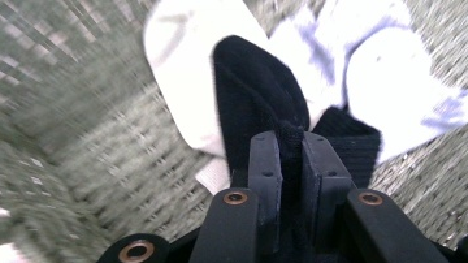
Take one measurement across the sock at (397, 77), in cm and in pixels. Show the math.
Actual size ≈ 7.9 cm
Edges: (374, 34), (430, 138)
Size in pixels = √((430 − 374)² + (138 − 34)²) = 118 px
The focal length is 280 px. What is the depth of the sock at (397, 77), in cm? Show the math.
Depth = focal length × actual size ÷ size in pixels = 280 × 7.9 ÷ 118 = 18.7 cm
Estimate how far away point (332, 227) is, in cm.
8.4
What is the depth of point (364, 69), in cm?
17.2
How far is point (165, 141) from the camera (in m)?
0.185
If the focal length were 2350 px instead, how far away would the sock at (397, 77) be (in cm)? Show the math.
Depth = focal length × actual size ÷ size in pixels = 2350 × 7.9 ÷ 118 = 157.3 cm
